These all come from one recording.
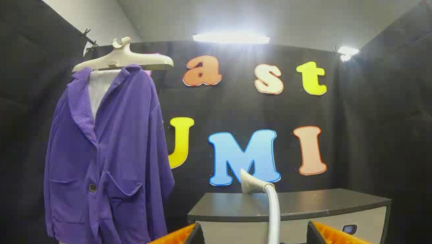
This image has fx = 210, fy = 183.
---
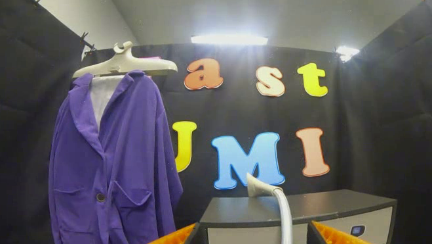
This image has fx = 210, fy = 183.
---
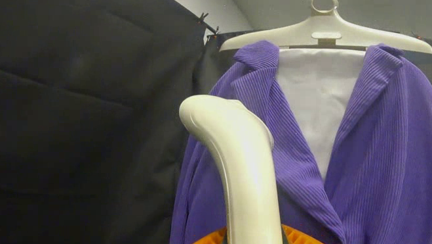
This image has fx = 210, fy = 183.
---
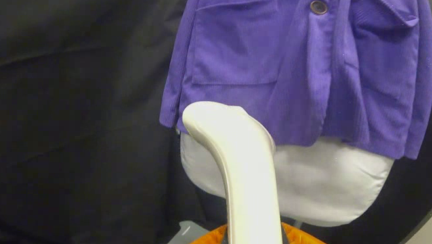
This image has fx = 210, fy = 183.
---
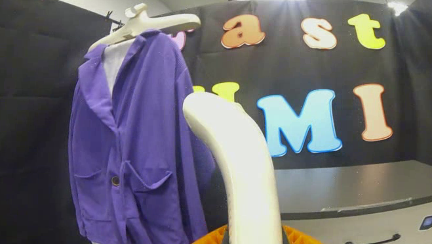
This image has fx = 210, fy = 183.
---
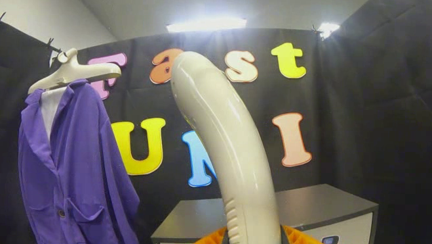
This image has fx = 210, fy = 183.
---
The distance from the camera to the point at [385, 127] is 62.6 cm.
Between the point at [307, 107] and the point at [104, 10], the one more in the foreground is the point at [307, 107].
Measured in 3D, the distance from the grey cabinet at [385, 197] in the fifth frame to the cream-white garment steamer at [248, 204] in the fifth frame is 33.4 cm.
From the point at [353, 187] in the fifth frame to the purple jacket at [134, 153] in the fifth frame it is 47.0 cm.
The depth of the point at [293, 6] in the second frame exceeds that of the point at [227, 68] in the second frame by 94.0 cm.
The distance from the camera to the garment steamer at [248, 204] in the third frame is 10.6 cm.
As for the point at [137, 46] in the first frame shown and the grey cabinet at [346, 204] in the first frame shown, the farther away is the point at [137, 46] in the first frame shown.
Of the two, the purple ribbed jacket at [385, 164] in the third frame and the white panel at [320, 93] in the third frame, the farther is the white panel.
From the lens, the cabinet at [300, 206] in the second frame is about 52.1 cm away.
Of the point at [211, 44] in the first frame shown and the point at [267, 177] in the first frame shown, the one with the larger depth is the point at [211, 44] in the first frame shown.
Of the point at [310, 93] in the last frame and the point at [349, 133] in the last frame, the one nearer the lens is the point at [349, 133] in the last frame.
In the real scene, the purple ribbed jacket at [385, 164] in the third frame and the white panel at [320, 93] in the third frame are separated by 13.1 cm, point to point.
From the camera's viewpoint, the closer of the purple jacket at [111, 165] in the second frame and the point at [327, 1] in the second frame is the purple jacket at [111, 165] in the second frame.
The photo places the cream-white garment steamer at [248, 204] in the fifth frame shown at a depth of 11.1 cm.
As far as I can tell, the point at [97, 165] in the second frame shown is 48.4 cm from the camera.
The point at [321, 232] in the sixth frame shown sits 34.4 cm from the camera.
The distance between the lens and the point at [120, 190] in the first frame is 46.5 cm.
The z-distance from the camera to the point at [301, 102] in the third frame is 25.6 cm.
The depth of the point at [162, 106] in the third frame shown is 88.6 cm.
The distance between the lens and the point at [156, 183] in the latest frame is 96.7 cm.
